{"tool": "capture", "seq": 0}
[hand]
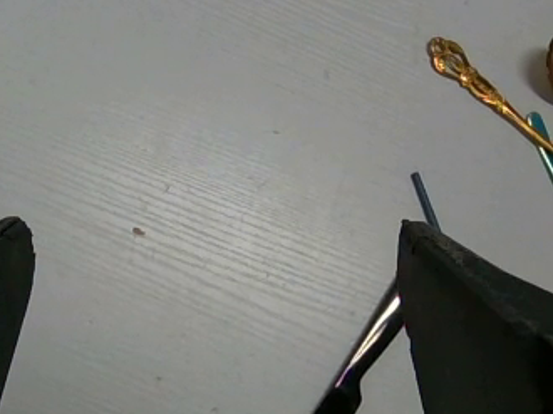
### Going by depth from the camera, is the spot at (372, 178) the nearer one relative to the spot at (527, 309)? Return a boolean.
False

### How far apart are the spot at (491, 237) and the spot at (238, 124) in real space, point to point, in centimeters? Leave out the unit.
17.2

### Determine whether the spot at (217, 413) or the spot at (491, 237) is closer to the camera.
spot at (217, 413)

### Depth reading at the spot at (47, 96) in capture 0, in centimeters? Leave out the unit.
37.0

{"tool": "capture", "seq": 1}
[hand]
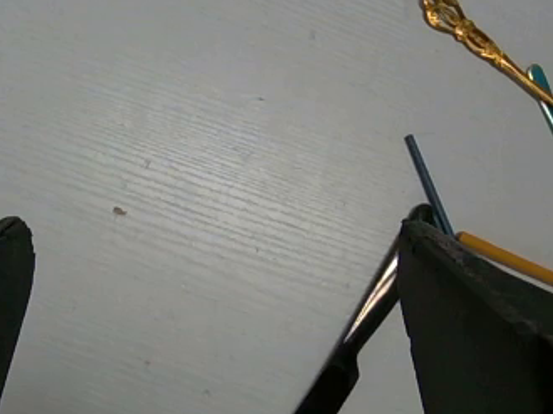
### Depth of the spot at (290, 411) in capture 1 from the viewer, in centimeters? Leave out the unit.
35.4

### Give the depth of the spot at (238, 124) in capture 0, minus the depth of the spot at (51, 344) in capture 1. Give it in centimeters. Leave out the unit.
6.2

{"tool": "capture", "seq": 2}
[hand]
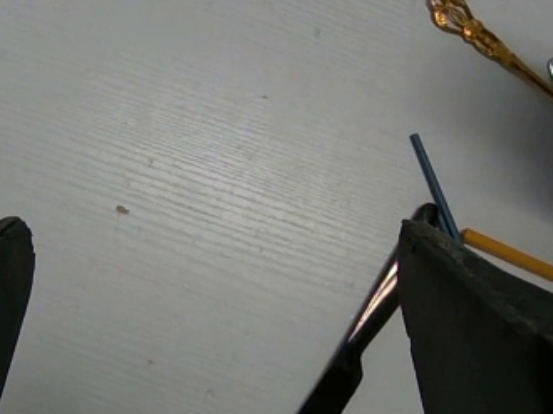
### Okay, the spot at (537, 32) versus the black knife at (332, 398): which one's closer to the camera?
black knife at (332, 398)

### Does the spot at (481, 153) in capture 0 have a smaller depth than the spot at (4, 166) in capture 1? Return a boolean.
False

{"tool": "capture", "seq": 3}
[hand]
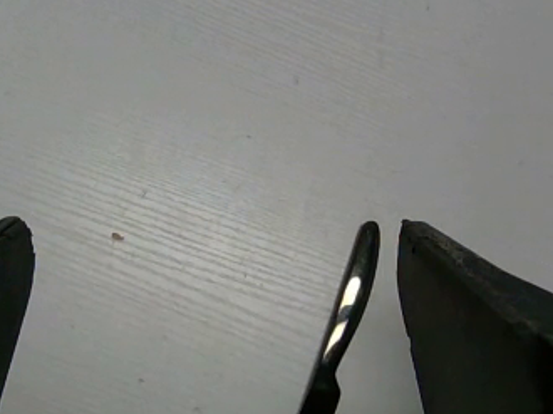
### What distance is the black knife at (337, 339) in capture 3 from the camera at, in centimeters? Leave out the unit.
39.3

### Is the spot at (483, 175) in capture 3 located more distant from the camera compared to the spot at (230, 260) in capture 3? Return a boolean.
True

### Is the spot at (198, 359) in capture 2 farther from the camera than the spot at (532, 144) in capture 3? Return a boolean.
False

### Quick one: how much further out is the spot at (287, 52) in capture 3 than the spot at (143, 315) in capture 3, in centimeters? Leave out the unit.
6.3

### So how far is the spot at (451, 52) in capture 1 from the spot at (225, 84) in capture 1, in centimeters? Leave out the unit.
14.4

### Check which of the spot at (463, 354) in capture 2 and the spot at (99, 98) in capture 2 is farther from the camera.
spot at (99, 98) in capture 2

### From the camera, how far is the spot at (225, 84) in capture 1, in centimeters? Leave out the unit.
37.2

